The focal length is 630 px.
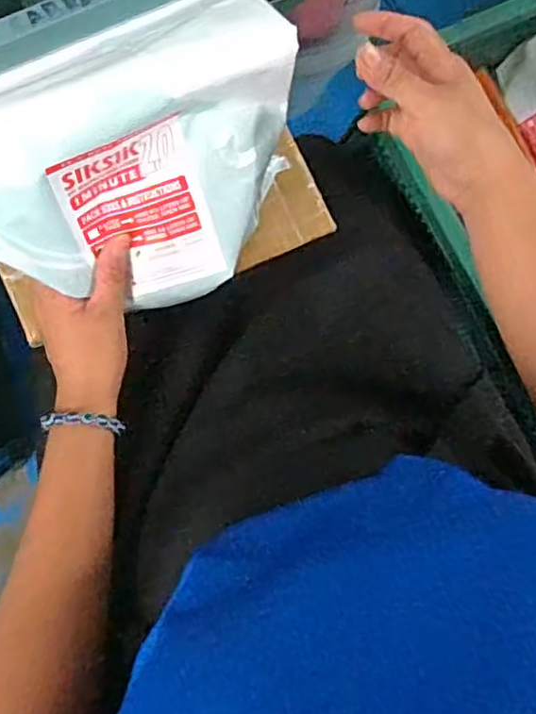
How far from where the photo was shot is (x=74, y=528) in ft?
1.35

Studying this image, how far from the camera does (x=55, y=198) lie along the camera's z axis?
37.9 centimetres

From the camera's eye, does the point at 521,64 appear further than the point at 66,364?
Yes

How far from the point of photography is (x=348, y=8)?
2.405 feet

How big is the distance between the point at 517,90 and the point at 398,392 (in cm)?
44.6

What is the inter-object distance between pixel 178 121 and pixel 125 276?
11.7 centimetres

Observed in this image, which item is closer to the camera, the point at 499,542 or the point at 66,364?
the point at 499,542

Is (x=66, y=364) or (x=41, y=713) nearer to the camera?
(x=41, y=713)

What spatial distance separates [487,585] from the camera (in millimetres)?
298

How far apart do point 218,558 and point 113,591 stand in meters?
0.12

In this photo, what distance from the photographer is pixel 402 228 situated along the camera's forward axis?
61.1 centimetres

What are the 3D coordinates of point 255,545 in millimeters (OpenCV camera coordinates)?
(-9, 91, 348)

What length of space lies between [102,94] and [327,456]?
27.3 centimetres

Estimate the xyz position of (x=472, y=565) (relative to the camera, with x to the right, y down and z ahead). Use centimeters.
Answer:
(8.4, 8.4, 30.8)

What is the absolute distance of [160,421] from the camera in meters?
0.49

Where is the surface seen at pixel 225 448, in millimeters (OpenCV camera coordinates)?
(-32, 60, 465)

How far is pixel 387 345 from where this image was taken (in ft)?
1.68

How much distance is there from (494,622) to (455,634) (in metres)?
0.02

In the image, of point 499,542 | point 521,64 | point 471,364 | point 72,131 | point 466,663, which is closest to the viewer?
point 466,663

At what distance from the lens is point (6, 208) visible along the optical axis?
37.0 centimetres

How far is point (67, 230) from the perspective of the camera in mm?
402

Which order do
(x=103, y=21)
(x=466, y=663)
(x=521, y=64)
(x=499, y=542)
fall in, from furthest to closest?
1. (x=521, y=64)
2. (x=103, y=21)
3. (x=499, y=542)
4. (x=466, y=663)

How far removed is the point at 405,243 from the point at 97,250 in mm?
300
